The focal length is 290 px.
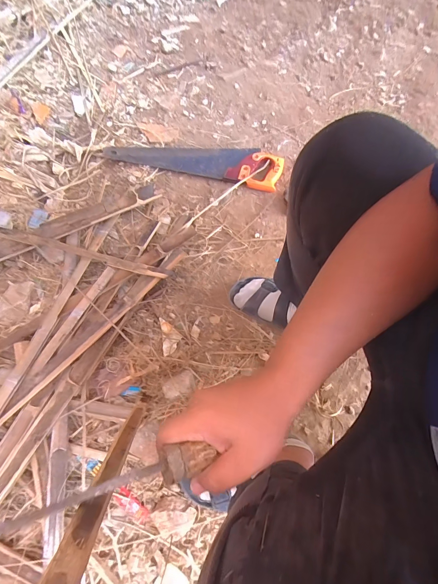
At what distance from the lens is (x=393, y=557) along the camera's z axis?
232mm

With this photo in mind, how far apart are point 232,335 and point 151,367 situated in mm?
201

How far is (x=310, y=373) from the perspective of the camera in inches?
10.30

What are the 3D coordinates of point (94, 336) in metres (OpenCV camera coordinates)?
(-0.266, 0.095, 0.619)

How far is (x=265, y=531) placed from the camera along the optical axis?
252 mm

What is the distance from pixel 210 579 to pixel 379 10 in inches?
78.56

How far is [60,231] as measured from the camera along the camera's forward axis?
0.74 metres

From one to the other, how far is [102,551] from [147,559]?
8.6 centimetres

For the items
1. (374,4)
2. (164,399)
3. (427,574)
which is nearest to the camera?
(427,574)

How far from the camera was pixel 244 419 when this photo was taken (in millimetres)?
249

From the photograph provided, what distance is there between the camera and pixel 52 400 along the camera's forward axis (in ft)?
1.88

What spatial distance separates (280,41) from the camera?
116.7cm

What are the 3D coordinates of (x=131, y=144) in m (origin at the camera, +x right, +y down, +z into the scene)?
(-0.269, -0.456, 0.897)

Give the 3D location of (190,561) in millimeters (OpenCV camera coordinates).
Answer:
(-53, 495, 533)

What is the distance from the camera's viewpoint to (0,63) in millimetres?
1030

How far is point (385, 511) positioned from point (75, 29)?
1.71 meters

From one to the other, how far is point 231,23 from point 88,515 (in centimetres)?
166.8

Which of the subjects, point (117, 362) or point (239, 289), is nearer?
point (117, 362)

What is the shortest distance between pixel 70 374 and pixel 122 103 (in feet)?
2.96

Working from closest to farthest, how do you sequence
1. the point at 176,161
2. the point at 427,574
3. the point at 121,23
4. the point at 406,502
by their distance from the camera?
the point at 427,574
the point at 406,502
the point at 176,161
the point at 121,23

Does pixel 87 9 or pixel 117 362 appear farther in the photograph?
pixel 87 9

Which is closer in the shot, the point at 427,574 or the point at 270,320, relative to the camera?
the point at 427,574

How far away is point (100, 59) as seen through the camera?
110.8cm
